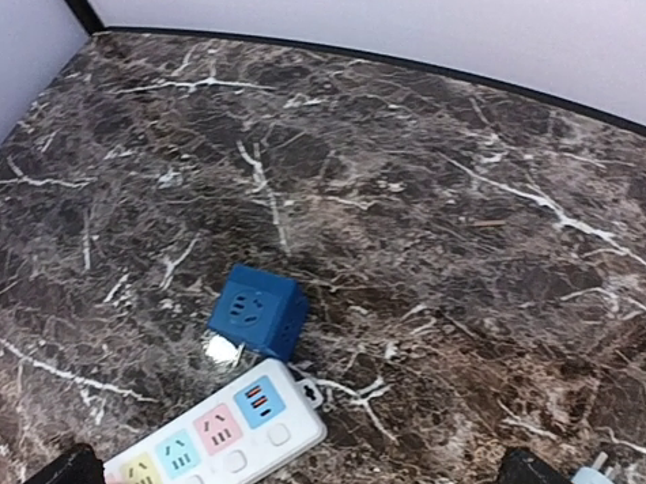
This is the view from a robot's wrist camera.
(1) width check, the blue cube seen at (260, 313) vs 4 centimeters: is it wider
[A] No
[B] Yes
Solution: B
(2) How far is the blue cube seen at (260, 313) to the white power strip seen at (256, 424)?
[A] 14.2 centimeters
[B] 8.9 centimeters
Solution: B
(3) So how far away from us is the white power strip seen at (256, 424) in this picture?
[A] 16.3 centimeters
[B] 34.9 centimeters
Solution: B
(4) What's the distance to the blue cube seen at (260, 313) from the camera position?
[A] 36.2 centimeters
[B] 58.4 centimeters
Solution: A
